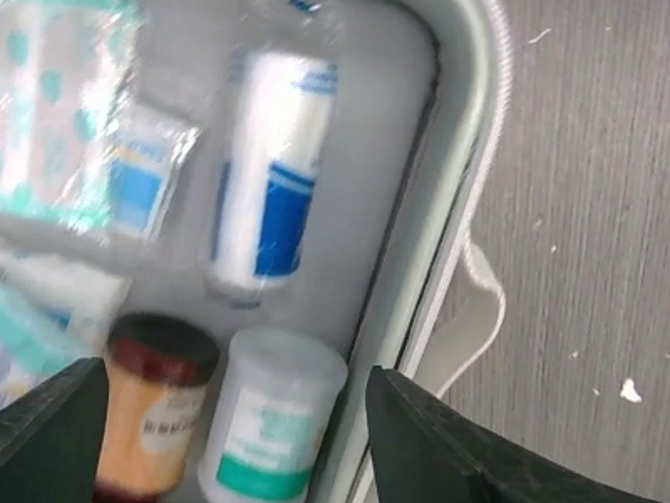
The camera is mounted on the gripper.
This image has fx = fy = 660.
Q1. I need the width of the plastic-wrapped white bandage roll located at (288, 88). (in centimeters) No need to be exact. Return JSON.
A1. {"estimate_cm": 3}

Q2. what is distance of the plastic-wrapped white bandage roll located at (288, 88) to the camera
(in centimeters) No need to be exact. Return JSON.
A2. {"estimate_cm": 22}

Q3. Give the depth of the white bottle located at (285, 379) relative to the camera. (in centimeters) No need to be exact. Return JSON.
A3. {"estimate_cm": 23}

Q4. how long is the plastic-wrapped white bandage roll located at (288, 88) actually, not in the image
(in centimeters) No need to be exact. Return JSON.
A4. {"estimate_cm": 9}

